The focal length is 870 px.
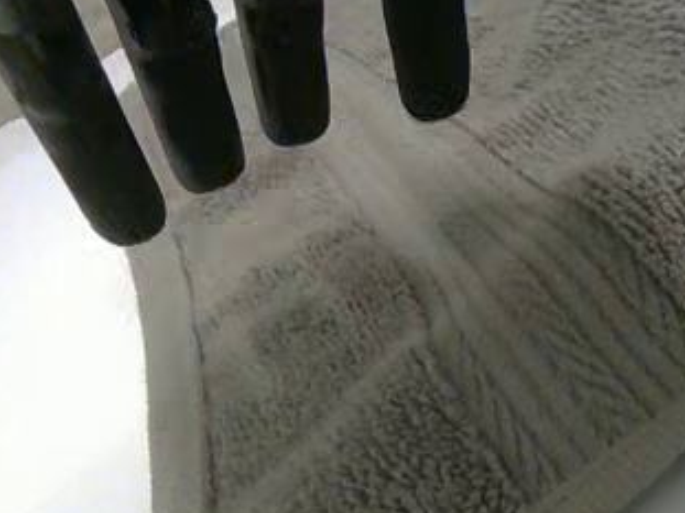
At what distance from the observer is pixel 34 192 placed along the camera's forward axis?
1.480 ft

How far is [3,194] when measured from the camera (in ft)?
1.59

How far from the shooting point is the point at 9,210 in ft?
1.48

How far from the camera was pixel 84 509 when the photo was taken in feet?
0.66

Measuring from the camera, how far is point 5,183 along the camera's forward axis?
0.50 metres

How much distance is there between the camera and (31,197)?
1.463 feet

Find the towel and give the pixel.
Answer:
(435, 412)

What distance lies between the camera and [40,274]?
347 mm
